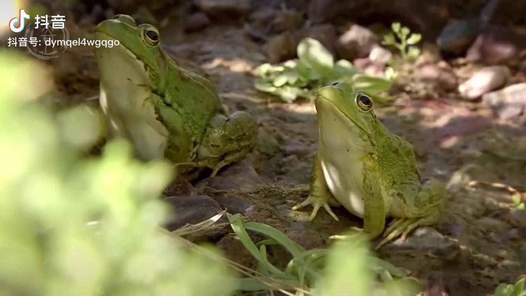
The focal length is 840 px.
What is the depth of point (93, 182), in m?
0.198
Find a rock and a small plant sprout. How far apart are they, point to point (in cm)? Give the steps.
Rock: at (428, 243), depth ≈ 37.2 cm
Small plant sprout: at (314, 75), depth ≈ 53.2 cm
Offset in the image plane ≈ 9.7 cm
Depth offset = 53.2 - 37.2 = 16.0 cm
Total distance = √(offset in the image plane² + depth offset²) = √(9.7² + 16.0²) = 18.7 cm
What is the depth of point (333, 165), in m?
0.374
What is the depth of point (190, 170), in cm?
40.6
